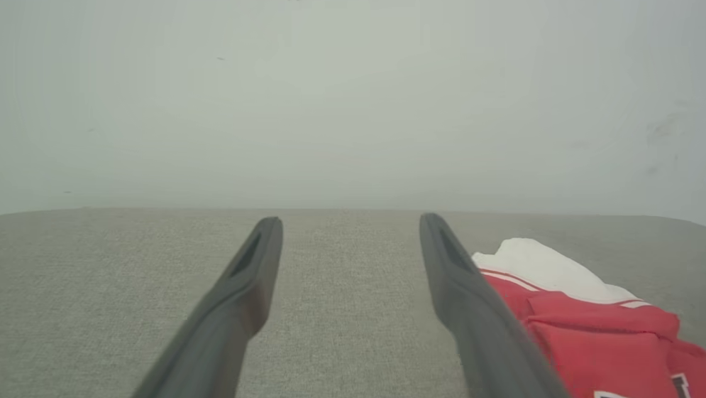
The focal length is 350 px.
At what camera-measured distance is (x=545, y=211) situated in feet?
2.35

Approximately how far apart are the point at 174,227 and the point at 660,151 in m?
0.90

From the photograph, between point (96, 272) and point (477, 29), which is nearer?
point (96, 272)

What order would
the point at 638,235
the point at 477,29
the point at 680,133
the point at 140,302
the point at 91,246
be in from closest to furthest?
the point at 140,302 < the point at 91,246 < the point at 638,235 < the point at 477,29 < the point at 680,133

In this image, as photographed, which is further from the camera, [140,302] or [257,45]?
[257,45]

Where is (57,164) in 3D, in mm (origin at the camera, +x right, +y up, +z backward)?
(-476, 56, -565)

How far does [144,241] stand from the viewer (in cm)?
36.8

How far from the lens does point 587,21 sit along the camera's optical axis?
554 millimetres

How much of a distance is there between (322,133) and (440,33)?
0.24 metres

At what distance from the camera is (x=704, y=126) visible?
0.67 m

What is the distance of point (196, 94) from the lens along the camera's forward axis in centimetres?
53.9

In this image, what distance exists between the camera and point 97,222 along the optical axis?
15.77 inches

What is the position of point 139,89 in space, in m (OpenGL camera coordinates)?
(-0.319, 0.163, -0.527)

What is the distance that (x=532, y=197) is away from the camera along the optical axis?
27.49 inches

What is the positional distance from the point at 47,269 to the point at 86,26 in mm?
357

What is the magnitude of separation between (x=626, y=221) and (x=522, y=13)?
361 mm

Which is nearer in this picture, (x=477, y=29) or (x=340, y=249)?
(x=340, y=249)

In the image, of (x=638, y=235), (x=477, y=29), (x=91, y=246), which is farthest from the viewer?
(x=477, y=29)

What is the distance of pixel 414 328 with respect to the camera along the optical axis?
0.28 meters

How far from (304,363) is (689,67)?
84.8cm

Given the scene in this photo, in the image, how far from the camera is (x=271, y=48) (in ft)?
1.71

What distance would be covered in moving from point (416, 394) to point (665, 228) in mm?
509

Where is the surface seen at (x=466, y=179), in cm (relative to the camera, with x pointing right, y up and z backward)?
(21.7, 3.8, -65.8)
